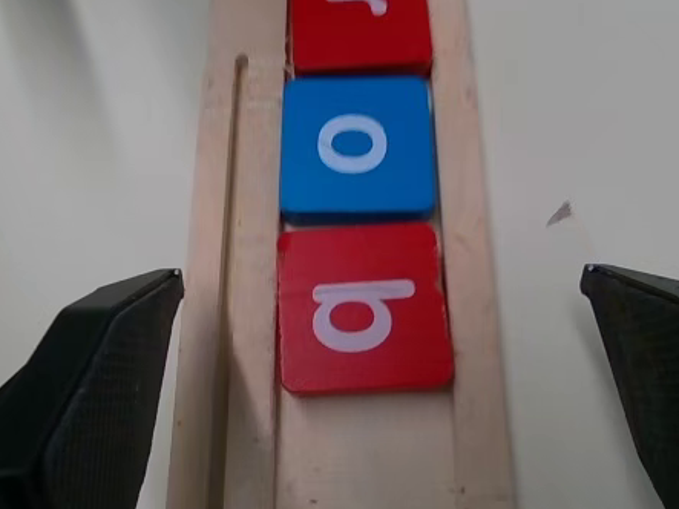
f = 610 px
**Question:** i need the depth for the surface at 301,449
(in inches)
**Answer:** ~4.5 in.

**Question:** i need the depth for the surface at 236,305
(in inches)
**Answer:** ~4.9 in.

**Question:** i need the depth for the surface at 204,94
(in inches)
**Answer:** ~5.8 in.

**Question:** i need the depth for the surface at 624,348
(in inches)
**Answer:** ~3.7 in.

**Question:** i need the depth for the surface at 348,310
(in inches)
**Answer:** ~4.6 in.

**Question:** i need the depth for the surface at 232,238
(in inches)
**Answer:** ~5.1 in.

